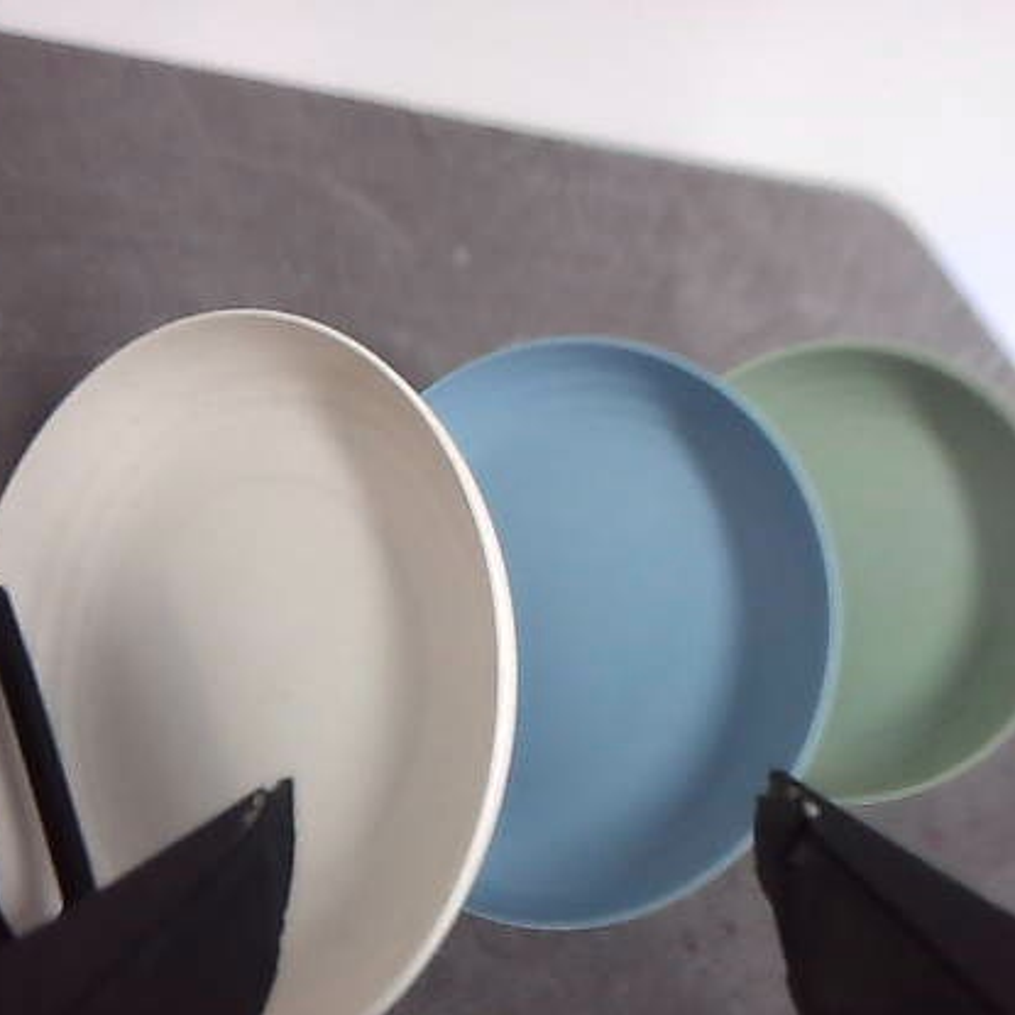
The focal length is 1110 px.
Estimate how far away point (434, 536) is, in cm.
28.0
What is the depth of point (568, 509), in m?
0.402
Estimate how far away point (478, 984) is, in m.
0.405
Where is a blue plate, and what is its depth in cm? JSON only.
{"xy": [646, 610], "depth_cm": 38.4}
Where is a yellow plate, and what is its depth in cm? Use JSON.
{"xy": [245, 651], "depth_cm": 32.0}
